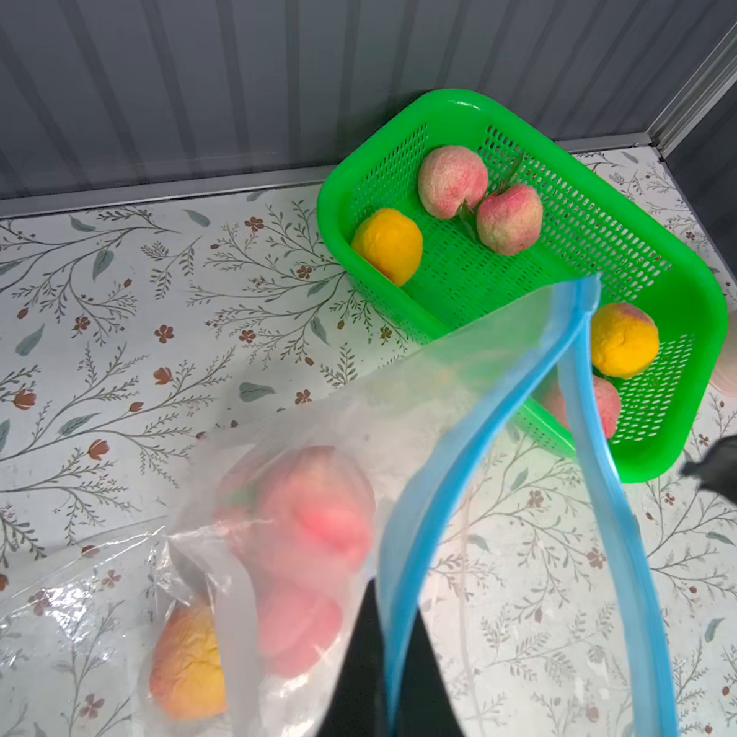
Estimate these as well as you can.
How much is the width of the peach at (453, 175) (centimeters)?
7.4 centimetres
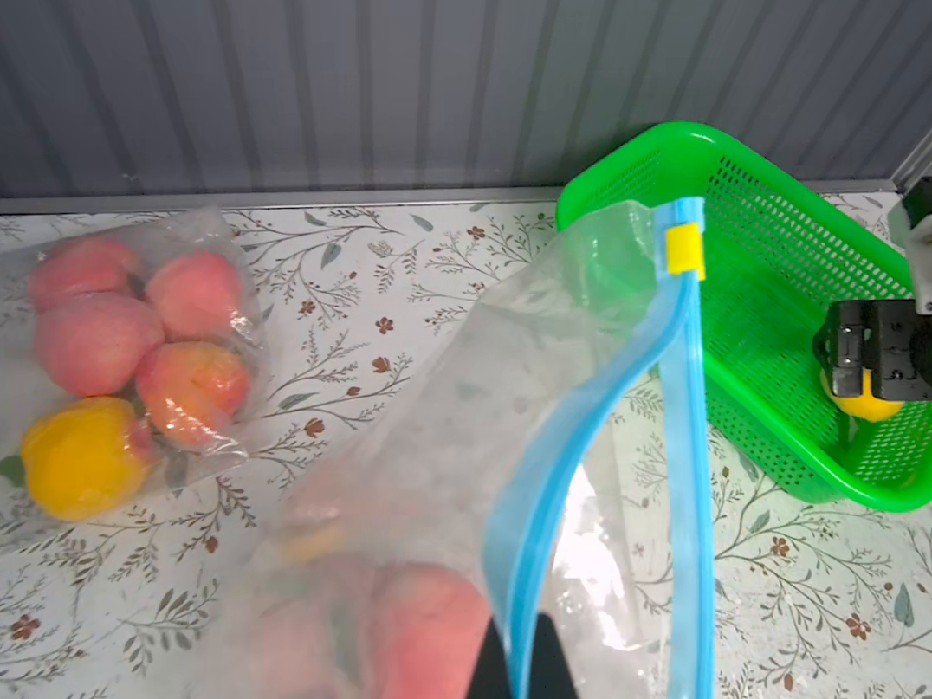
How much is the width of the red peach at (91, 344) (centimeters)?
6.9 centimetres
